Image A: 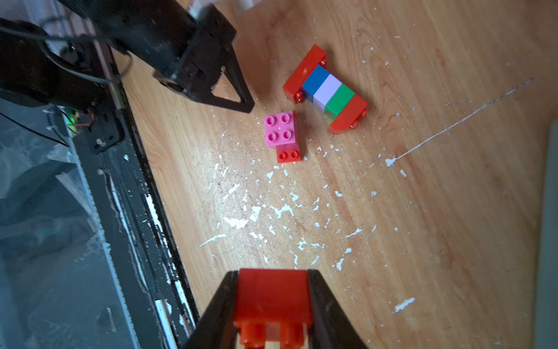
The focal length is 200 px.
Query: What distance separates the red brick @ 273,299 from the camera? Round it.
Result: 3 inches
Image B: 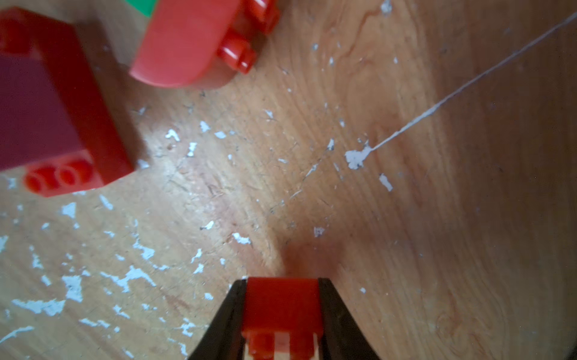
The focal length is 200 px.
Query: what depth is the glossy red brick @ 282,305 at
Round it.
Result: 3 inches
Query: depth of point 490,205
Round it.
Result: 4 inches
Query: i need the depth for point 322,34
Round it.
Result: 3 inches
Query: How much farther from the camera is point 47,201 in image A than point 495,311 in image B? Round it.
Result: 10 inches
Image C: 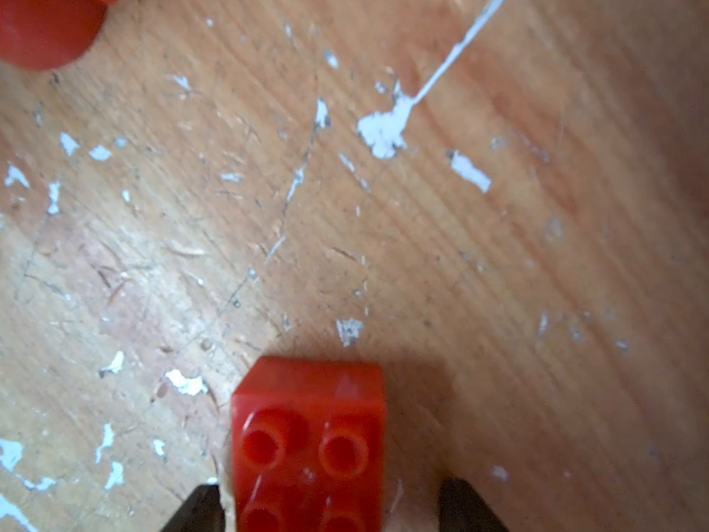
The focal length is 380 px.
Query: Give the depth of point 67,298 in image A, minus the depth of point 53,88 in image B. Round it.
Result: 12 inches
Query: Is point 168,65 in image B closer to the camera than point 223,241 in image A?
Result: Yes
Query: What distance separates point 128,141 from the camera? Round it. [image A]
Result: 14 inches
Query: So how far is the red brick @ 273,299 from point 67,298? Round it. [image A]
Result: 21 inches
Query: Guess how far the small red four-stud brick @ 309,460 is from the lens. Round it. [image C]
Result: 3 inches
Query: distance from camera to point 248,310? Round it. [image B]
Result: 3 inches
